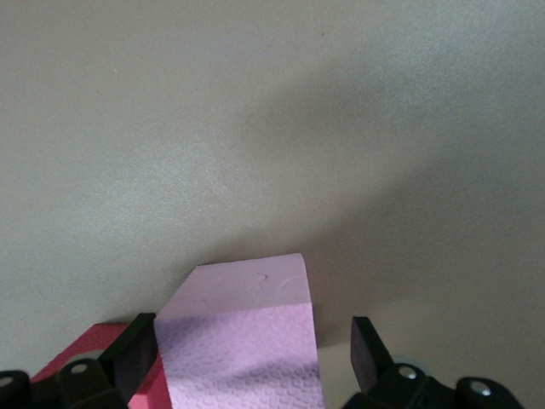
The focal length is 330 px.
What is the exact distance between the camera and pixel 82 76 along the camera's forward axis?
0.560ft

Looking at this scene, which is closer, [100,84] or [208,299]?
[208,299]

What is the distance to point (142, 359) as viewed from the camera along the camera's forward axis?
0.135m

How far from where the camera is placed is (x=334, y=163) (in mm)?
173

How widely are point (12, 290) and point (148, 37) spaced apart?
16.5 centimetres

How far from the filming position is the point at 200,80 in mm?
169

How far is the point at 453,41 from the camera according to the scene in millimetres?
161

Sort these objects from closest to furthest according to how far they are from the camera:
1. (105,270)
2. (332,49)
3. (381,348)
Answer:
(381,348) < (332,49) < (105,270)

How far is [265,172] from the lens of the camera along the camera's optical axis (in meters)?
0.176

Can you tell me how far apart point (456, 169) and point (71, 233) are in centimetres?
21.4

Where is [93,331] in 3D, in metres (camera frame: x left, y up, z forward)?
(0.104, -0.071, 0.187)

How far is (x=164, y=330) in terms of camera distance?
0.124m

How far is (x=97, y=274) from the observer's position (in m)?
0.189

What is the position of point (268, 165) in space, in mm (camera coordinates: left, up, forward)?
(3, 22, 175)

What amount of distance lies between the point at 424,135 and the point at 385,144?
0.020 metres

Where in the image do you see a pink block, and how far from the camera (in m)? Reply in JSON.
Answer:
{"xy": [243, 340], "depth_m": 0.123}

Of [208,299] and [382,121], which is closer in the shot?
[208,299]

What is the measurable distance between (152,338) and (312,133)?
0.408ft
